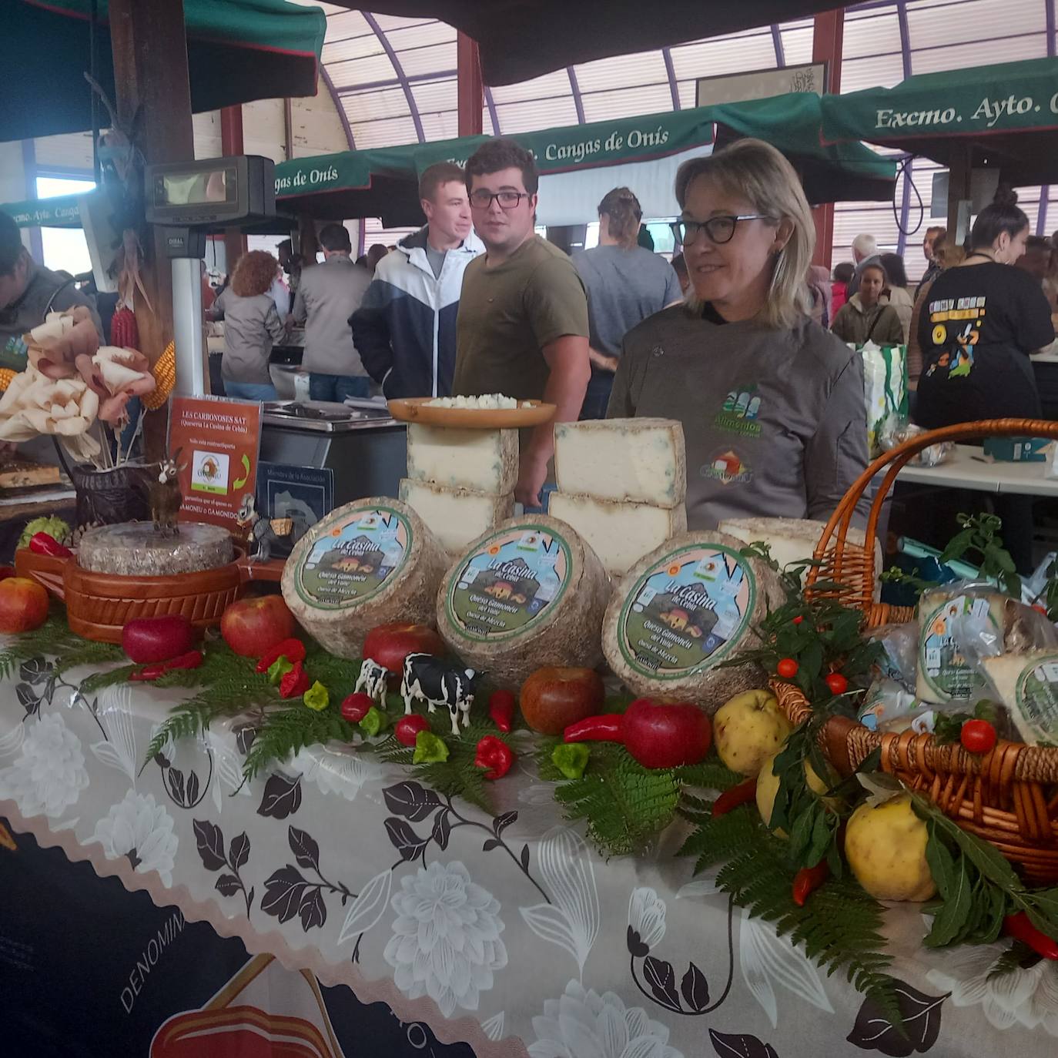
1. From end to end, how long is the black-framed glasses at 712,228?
0.14 metres.
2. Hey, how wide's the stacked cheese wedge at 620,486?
0.18 metres.
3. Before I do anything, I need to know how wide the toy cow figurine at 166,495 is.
0.05 metres.
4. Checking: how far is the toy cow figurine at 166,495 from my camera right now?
1.94 metres.
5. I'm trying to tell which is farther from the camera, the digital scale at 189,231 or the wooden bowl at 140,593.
The digital scale.
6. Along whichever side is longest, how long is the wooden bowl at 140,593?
0.33 metres.
